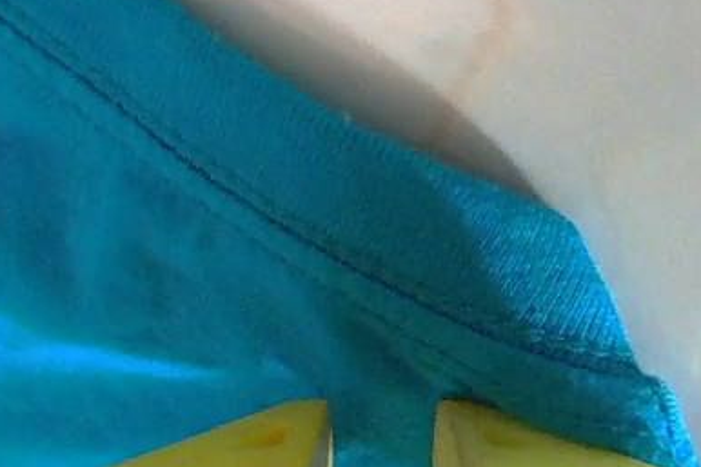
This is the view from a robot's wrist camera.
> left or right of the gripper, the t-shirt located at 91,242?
Left
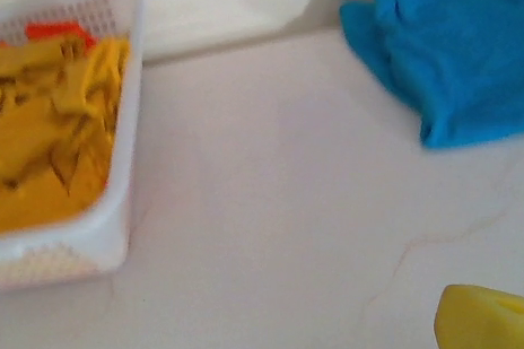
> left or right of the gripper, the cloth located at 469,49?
Right
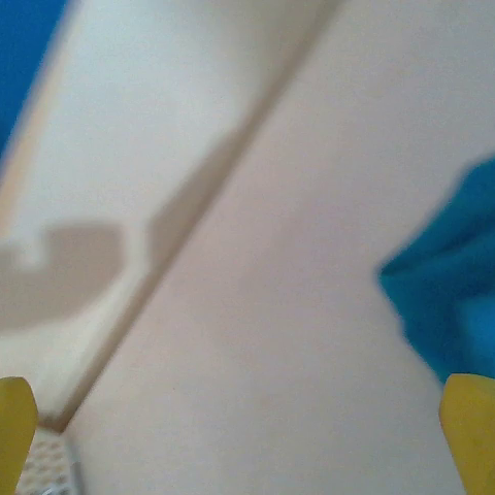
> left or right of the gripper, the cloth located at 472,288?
Right
